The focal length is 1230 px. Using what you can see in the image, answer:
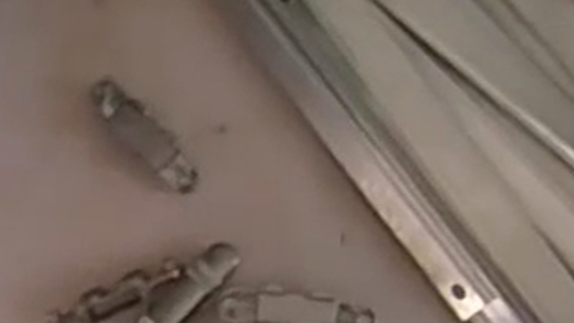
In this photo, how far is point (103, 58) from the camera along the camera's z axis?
1.709ft

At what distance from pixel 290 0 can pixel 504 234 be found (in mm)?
127

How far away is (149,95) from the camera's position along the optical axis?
51.6cm

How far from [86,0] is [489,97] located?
0.572ft

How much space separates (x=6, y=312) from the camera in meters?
0.505

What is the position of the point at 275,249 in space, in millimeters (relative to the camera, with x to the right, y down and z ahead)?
(-5, 36, 502)

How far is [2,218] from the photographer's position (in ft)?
1.685

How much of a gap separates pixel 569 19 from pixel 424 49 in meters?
0.060

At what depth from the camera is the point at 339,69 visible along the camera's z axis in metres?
0.504

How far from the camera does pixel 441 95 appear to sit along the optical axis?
0.501m

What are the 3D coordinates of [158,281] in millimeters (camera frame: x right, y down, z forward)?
(-52, 49, 499)

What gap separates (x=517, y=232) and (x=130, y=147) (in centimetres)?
16.0

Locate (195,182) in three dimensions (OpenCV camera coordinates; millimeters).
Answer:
(-38, 9, 512)

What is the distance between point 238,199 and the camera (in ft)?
1.670

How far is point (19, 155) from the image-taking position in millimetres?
520

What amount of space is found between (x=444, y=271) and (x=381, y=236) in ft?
0.094

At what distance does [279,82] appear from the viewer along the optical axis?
51.1 centimetres

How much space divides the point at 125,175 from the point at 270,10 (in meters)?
0.092
